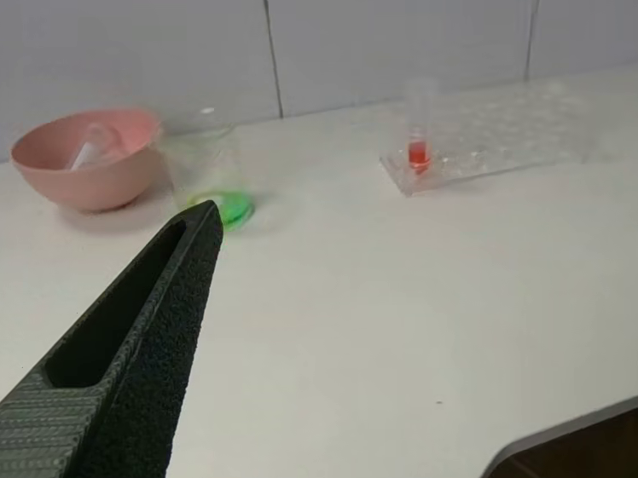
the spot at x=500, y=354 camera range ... 43.1 centimeters.
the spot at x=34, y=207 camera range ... 66.9 centimeters.
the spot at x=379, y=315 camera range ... 48.2 centimeters.
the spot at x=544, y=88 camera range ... 80.8 centimeters.
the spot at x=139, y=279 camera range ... 9.9 centimeters.
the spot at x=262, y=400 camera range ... 42.4 centimeters.
